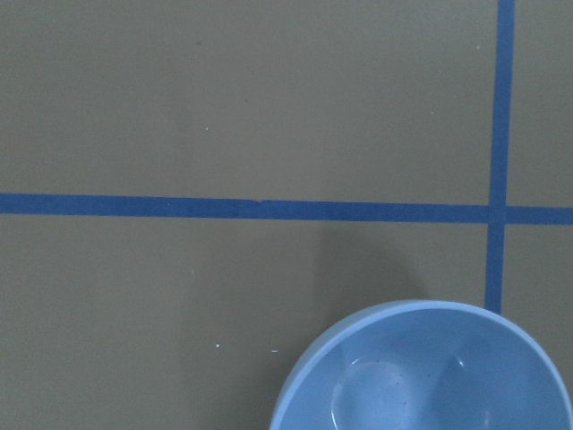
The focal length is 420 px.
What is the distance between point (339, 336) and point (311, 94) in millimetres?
121

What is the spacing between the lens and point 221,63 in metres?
0.207

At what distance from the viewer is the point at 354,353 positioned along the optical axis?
0.690ft

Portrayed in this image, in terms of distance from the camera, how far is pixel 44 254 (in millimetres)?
201

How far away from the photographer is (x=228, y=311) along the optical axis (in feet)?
0.699

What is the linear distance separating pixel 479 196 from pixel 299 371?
13.9 centimetres

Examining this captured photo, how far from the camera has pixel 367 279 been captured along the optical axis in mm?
221

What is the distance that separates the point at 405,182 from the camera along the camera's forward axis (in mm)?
221

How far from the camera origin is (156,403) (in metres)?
0.211

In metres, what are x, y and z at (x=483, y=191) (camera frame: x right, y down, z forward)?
(0.107, -0.014, 0.227)

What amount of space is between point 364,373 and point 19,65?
227mm

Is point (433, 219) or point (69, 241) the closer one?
point (69, 241)

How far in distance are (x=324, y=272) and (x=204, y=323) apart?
6.7 cm

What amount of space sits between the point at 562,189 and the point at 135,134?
23.3cm

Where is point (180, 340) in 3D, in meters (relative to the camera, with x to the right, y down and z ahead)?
(-0.054, 0.063, 0.211)

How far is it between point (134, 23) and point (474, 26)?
0.578 ft

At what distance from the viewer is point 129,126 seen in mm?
203

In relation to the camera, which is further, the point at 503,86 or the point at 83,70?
the point at 503,86

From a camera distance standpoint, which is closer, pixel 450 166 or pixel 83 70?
pixel 83 70

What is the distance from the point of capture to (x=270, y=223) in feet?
0.701

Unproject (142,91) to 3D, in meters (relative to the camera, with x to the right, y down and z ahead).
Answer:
(-0.070, -0.061, 0.203)
